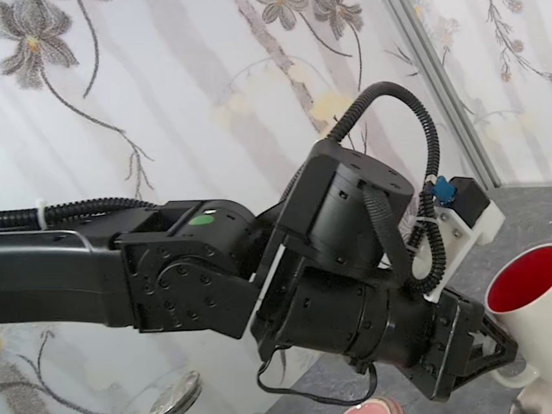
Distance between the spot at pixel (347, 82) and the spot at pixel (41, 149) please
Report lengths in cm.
48.1 cm

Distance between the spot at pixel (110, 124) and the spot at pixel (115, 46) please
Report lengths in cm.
10.9 cm

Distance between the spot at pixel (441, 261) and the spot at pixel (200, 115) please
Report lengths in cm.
53.9 cm

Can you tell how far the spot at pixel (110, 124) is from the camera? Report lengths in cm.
72.4 cm

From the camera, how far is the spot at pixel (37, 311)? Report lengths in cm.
31.8 cm

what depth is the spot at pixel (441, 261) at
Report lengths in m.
0.298 m

